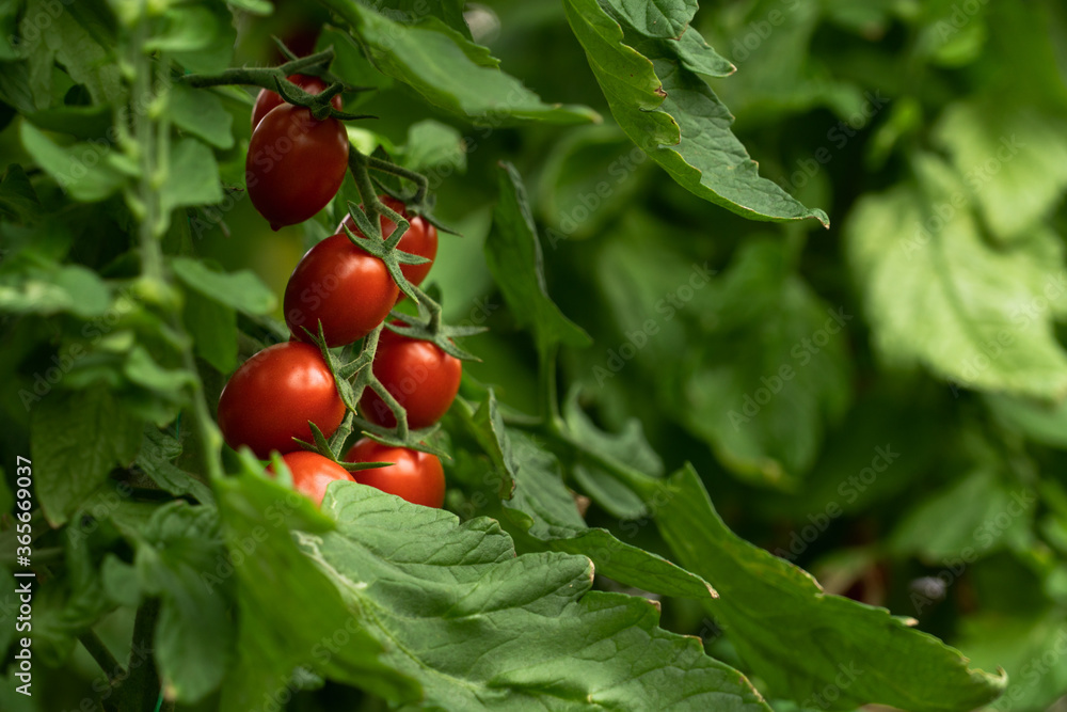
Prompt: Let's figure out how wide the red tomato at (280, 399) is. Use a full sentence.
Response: The red tomato at (280, 399) has a width of 3.0cm.

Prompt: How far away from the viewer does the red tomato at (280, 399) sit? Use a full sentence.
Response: The camera is separated from the red tomato at (280, 399) by 41.2cm.

